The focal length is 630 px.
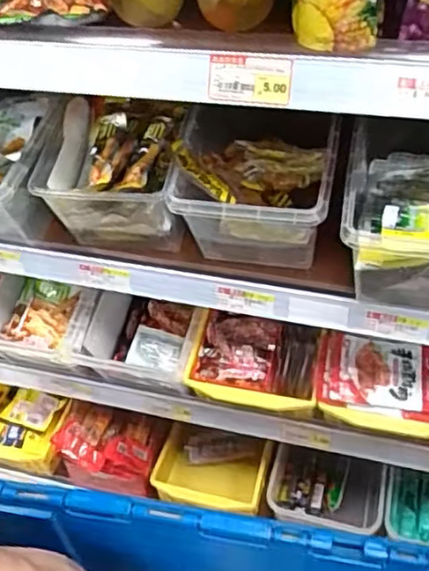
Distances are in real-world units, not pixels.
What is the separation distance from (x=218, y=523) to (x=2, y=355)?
601mm

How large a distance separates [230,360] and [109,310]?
0.19 m

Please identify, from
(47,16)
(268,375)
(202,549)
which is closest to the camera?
(202,549)

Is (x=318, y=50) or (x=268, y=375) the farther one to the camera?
(x=268, y=375)

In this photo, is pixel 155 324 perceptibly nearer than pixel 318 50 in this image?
No

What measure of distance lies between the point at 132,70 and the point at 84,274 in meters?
0.30

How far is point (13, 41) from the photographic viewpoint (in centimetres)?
55.6

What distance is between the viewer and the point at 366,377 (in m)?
0.81

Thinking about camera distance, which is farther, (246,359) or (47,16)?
(246,359)

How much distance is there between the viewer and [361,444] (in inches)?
34.01

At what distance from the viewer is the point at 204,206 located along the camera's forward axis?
617 mm

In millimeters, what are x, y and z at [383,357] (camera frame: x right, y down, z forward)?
(218, 92, 822)

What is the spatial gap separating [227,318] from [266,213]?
296 mm

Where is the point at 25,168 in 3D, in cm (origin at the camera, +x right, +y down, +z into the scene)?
(-21.2, -13.1, 70.2)

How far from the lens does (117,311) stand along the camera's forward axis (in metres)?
0.92

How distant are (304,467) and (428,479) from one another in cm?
20.0

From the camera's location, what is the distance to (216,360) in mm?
857

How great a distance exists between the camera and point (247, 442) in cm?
110.3

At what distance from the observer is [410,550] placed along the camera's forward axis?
42.7 centimetres

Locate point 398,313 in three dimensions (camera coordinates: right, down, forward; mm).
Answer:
(195, 29, 672)

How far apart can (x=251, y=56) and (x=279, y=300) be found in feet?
0.95

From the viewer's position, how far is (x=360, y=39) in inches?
19.81

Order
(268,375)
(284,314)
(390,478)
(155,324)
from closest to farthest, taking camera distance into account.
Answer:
(284,314) < (268,375) < (155,324) < (390,478)
